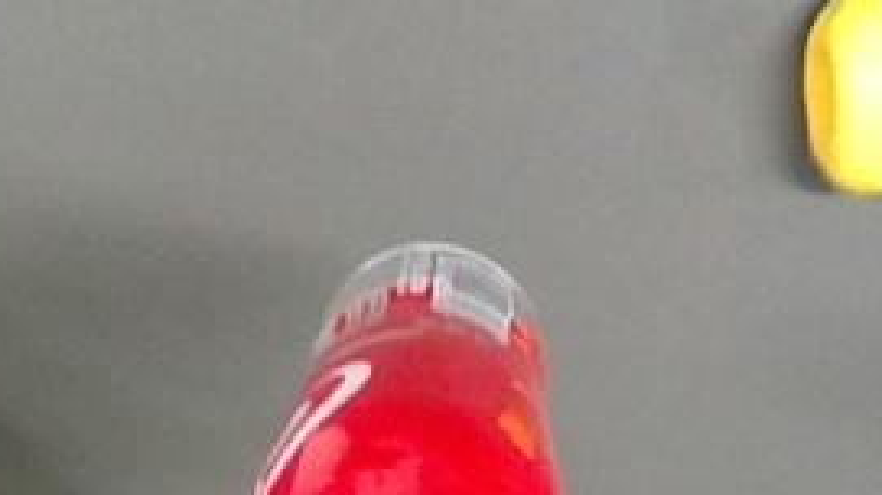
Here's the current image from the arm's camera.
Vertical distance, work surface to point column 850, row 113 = 4.5 cm
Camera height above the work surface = 55.3 cm
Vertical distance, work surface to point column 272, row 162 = 0.0 cm
